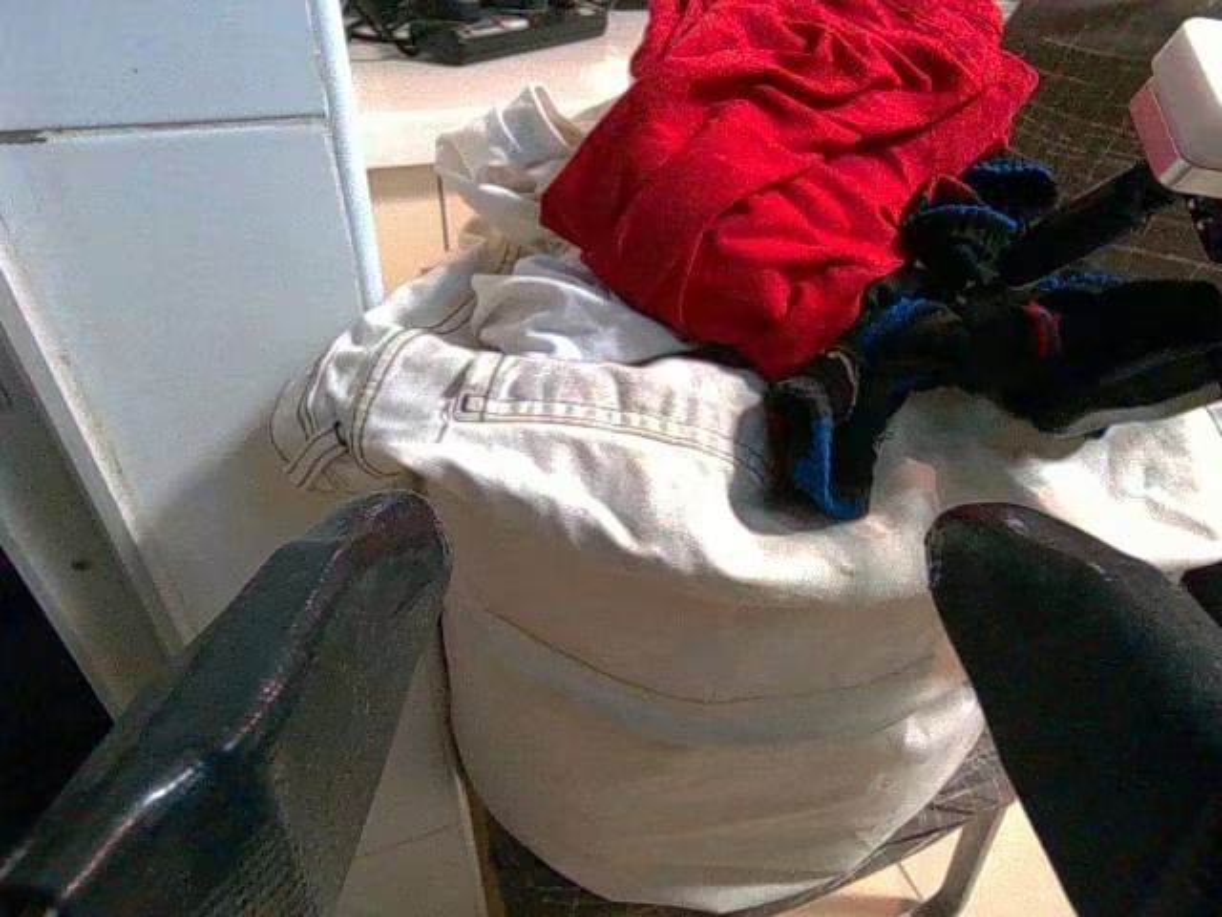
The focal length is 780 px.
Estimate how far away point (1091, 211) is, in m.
0.261
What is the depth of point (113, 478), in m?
0.320
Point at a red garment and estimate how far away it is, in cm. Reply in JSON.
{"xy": [736, 199], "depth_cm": 25.3}
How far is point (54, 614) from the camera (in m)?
0.338
